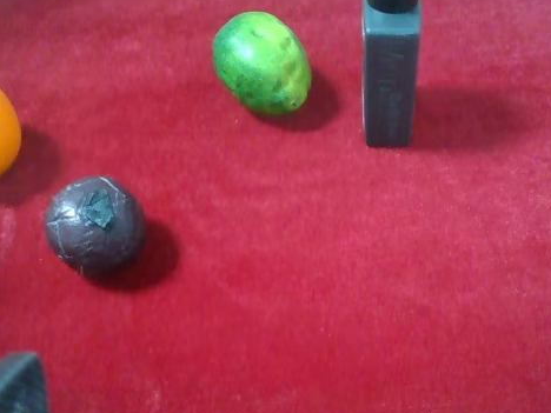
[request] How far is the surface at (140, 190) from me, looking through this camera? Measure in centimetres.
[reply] 50.4cm
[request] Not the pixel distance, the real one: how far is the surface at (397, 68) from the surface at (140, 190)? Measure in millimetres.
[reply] 194mm
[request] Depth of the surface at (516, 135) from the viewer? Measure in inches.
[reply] 19.8in
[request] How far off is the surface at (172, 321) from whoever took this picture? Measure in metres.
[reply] 0.438m
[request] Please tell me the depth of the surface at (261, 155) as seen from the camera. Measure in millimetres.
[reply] 514mm
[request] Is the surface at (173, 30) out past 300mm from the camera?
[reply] yes
